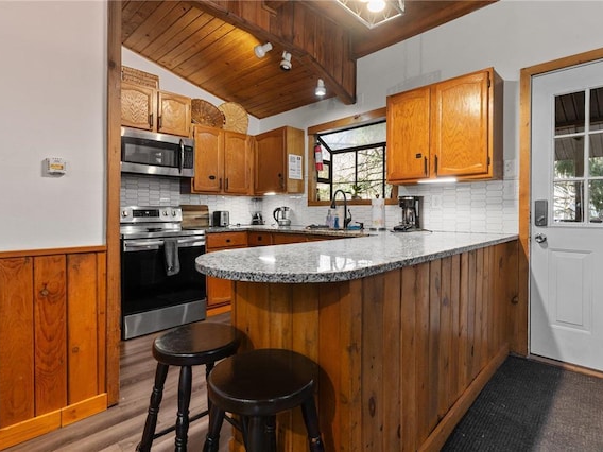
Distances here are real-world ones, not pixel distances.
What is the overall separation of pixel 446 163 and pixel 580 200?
91 cm

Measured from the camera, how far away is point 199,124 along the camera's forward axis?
3.92 meters

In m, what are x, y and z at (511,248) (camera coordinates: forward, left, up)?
(2.50, -1.59, -0.17)

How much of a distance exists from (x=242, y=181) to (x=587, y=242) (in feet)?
11.5

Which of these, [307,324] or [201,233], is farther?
[201,233]

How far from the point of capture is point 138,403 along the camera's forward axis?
1908 millimetres

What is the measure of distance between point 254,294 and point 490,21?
2.93m

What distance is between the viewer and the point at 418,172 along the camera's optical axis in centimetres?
277

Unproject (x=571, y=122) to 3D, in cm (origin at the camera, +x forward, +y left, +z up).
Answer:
(230, -189, 72)

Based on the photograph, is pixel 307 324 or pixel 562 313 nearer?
pixel 307 324

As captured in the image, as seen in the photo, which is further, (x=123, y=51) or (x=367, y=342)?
(x=123, y=51)

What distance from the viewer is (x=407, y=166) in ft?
9.37

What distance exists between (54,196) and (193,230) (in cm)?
175

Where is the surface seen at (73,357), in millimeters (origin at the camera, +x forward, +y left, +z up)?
(1757, 1167, -673)

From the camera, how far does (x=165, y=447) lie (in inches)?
61.3

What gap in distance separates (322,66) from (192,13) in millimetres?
1319

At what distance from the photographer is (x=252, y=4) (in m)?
2.62

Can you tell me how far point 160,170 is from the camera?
11.5 feet

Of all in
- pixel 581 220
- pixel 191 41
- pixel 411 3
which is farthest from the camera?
pixel 191 41

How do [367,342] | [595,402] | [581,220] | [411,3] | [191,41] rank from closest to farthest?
[367,342] < [595,402] < [581,220] < [411,3] < [191,41]

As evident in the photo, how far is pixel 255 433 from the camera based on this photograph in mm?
873

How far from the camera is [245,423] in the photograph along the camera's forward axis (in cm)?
109

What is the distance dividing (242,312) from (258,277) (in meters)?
0.46
